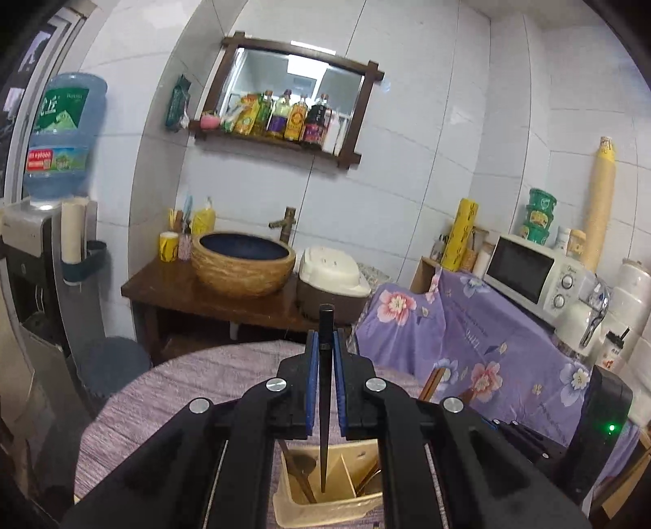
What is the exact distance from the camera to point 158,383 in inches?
14.48

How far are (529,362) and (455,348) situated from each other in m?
0.361

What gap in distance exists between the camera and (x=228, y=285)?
28.66 inches

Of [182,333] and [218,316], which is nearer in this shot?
[218,316]

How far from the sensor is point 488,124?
3.441ft

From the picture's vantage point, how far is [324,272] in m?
0.716

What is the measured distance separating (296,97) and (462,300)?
1131 millimetres

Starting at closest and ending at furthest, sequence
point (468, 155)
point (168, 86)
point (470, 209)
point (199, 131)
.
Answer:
point (168, 86) < point (199, 131) < point (470, 209) < point (468, 155)

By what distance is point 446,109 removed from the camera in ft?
3.382

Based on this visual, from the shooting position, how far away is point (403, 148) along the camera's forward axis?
1.085 metres

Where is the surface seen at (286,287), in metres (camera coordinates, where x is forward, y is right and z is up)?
(0.952, -0.151, -0.053)

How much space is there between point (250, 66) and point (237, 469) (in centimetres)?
131.5

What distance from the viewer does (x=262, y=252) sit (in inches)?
39.23

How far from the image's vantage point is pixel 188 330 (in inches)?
36.37

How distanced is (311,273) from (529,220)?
937 millimetres

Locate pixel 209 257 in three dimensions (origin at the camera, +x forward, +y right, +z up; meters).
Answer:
(0.696, -0.350, 0.047)

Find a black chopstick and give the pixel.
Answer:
(324,407)

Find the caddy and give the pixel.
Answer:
(325, 505)

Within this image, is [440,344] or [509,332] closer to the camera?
[509,332]
